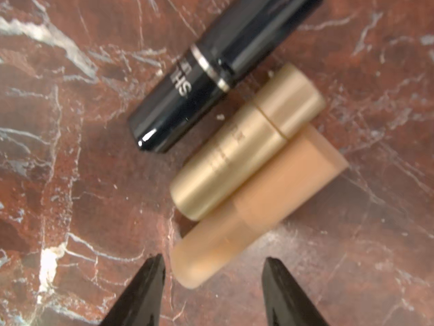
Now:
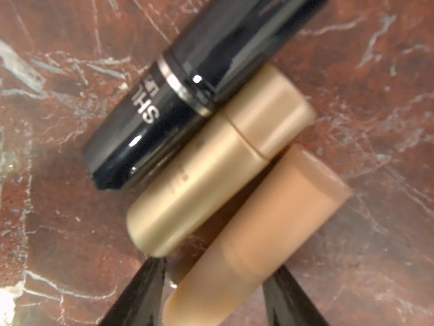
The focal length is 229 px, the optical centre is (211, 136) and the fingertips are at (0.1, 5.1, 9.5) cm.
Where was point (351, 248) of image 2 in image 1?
[351, 218]
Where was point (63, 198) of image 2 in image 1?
[105, 167]
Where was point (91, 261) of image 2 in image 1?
[124, 225]
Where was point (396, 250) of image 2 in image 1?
[393, 220]
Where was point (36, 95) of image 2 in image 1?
[89, 80]
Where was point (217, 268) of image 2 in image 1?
[229, 220]
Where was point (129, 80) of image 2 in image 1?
[164, 67]
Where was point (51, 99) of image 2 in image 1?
[101, 83]
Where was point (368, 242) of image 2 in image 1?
[367, 213]
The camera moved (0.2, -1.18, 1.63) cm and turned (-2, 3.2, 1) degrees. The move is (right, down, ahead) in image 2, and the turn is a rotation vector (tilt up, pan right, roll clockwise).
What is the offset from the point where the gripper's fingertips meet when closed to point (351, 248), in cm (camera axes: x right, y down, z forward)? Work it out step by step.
Same point in image 1: (351, 218)
Lens distortion: small
Without the rotation = (351, 218) rotated by (2, -3.2, -1) degrees = (334, 204)
Disparity in y = 204 - 248 = -44 px
Pixels from centre = 204 - 136 = 68 px
Depth = (focal length * move down - pixels from centre * move ahead) / disparity = (229 * (-1.18) - 68 * 1.63) / (-44) = (-270.22 - 110.84) / (-44) = -381.06 / (-44) = 8.7 cm
Right of the camera ~ 5.3 cm
Down from the camera ~ 4.0 cm
Offset = (right, down, depth) - fingertips = (5.3, 4.0, 8.7) - (0.1, 5.1, 9.5) = (5.2, -1.1, -0.8) cm
Would closing now pinch that exact spot? no
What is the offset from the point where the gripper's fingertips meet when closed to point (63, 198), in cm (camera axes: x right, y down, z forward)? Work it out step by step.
Same point in image 1: (105, 167)
Lens distortion: small
Without the rotation = (105, 167) rotated by (2, -3.2, -1) degrees = (90, 162)
Disparity in y = 162 - 198 = -36 px
Pixels from centre = 162 - 136 = 26 px
Depth = (focal length * move down - pixels from centre * move ahead) / disparity = (229 * (-1.18) - 26 * 1.63) / (-36) = (-270.22 - 42.38) / (-36) = -312.6 / (-36) = 8.7 cm
Right of the camera = (x - centre x) * depth / focal length = (63 - 211) * 8.7 / 229 = -5.6 cm
Down from the camera = (y - centre y) * depth / focal length = (198 - 136) * 8.7 / 229 = 2.4 cm
Offset = (right, down, depth) - fingertips = (-5.6, 2.4, 8.7) - (0.1, 5.1, 9.5) = (-5.7, -2.7, -0.8) cm
Would closing now pinch that exact spot? no
